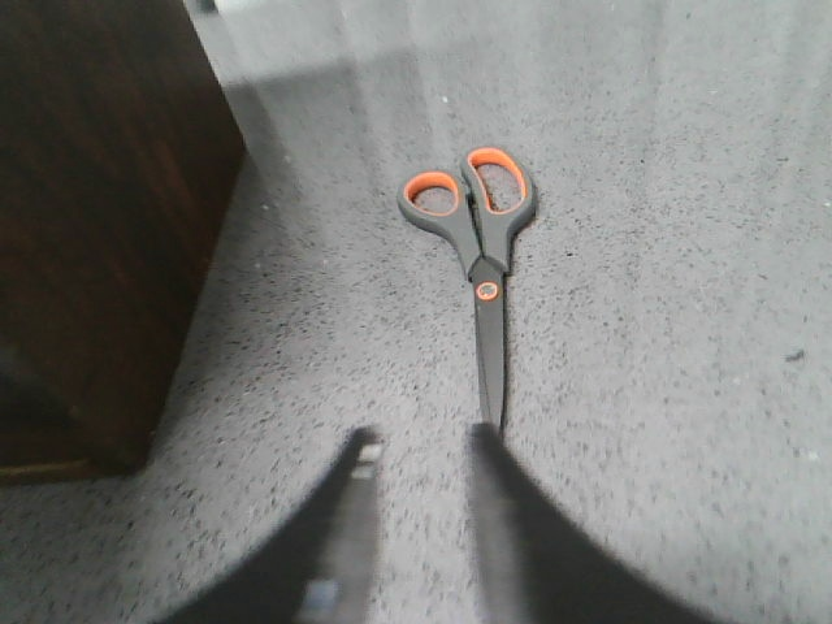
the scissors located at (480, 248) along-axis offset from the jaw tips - 0.232 m
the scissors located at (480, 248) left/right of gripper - right
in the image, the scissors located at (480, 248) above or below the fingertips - above
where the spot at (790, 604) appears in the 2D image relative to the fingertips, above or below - below
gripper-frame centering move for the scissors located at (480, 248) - right: 0.035 m, down: 0.025 m
